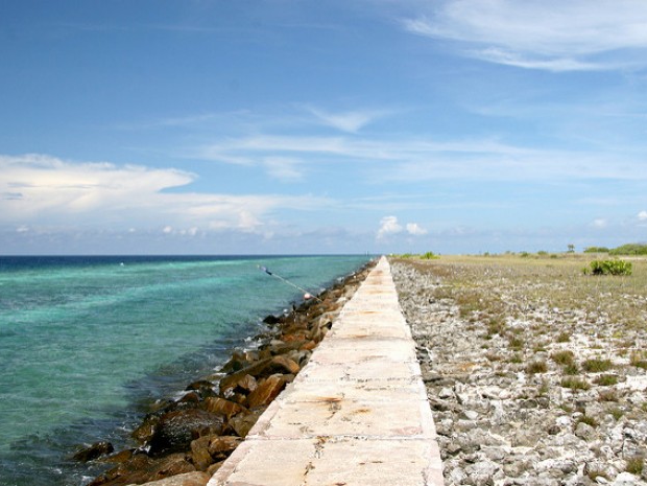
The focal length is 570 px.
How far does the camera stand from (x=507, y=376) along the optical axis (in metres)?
7.78

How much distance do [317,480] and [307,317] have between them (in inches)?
580

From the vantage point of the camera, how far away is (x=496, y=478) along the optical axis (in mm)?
4622

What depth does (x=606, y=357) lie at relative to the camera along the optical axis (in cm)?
868

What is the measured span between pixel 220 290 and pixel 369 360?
103 feet

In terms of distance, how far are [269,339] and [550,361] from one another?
10.5 metres

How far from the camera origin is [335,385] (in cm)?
731

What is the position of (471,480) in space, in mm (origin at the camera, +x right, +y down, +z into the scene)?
(1189, 1908, 4567)

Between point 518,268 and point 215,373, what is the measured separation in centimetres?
3083

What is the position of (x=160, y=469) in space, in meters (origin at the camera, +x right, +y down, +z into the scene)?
(-1.65, 2.30, 5.79)

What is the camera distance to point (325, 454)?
4925 millimetres

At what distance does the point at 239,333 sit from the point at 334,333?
8.81m

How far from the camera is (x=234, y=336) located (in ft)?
62.8

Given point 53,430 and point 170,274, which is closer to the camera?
point 53,430

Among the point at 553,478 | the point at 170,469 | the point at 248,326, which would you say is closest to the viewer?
the point at 553,478

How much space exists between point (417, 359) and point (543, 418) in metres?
3.43

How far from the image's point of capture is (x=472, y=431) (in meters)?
5.62

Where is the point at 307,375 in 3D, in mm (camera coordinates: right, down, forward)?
(-225, 1851, 7944)

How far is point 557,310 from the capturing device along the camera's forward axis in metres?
14.2

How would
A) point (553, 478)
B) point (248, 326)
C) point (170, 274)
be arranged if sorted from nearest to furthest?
point (553, 478), point (248, 326), point (170, 274)

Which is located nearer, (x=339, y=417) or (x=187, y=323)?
(x=339, y=417)

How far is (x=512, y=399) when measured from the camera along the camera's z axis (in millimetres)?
6709

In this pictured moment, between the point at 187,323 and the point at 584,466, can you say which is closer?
the point at 584,466
